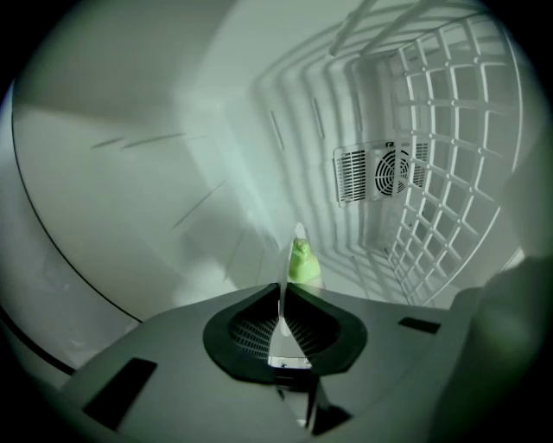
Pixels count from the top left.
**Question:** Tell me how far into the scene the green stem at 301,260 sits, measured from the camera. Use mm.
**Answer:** Around 111 mm.

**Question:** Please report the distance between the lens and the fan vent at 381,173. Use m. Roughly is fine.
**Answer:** Around 0.17 m.

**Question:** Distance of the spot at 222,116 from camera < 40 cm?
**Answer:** Yep.

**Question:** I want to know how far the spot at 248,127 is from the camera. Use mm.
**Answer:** Around 157 mm.

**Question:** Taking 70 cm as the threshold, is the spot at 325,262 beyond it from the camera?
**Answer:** Nope.

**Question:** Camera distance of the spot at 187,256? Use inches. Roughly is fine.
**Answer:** Around 4 in.

